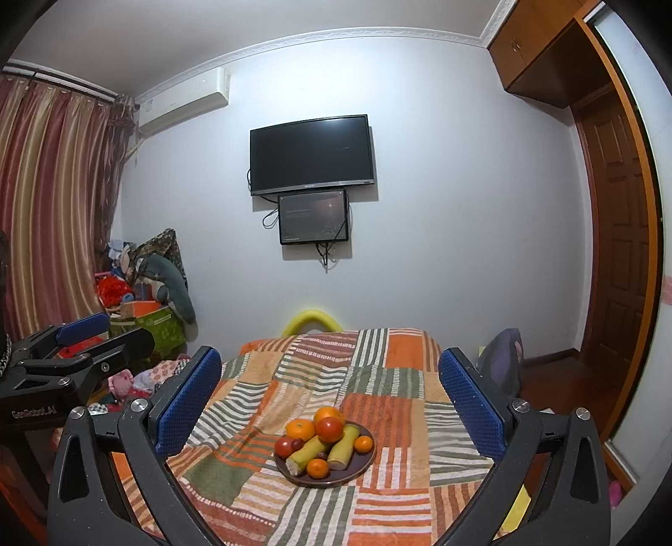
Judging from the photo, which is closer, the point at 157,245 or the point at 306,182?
the point at 306,182

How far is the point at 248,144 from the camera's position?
4.865ft

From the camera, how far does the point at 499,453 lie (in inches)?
2.38

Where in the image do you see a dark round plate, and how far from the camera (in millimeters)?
(360,469), 349 millimeters

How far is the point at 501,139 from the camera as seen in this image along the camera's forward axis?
4.092ft

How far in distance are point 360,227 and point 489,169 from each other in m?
0.936

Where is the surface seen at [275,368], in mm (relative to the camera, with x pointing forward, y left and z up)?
(714, 155, -263)

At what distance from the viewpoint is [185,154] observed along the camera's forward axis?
1.550 m

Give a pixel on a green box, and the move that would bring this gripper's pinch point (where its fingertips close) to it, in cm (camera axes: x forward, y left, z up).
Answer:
[162,328], offset (132.7, 111.3, -29.6)

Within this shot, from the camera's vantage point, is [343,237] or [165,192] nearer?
[343,237]

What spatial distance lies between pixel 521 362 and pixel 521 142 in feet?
4.741

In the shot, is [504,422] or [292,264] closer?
[504,422]

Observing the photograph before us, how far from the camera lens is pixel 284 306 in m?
1.614

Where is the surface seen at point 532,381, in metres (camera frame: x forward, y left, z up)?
(1.286, -1.425, -0.717)

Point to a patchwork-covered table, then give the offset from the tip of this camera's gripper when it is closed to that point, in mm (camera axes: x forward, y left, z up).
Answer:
(399, 370), offset (553, -199, -222)

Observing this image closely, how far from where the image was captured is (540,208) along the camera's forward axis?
4.191 ft

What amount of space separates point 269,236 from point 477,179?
1.349 metres

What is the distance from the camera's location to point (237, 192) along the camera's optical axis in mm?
1542

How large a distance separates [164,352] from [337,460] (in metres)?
1.558

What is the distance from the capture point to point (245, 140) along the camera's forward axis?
1481mm
